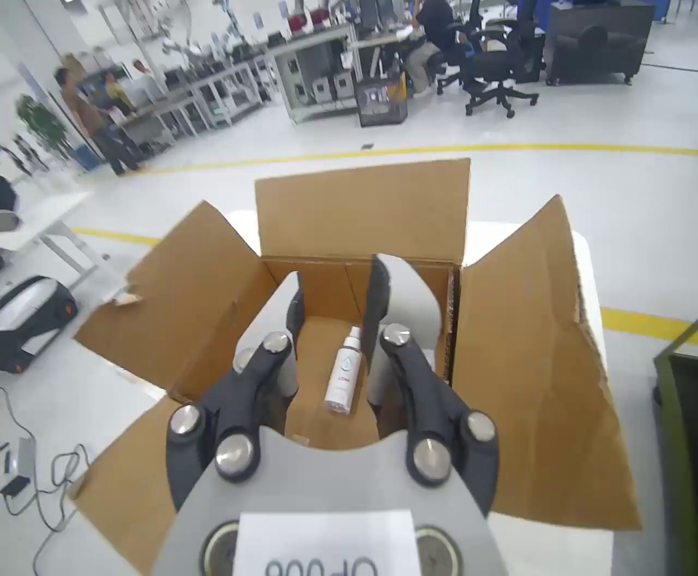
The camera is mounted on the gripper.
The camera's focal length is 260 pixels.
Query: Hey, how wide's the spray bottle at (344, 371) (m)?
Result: About 0.040 m.
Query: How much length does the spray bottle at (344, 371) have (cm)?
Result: About 13.3 cm.
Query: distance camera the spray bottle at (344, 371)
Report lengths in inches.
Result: About 15.2 in.
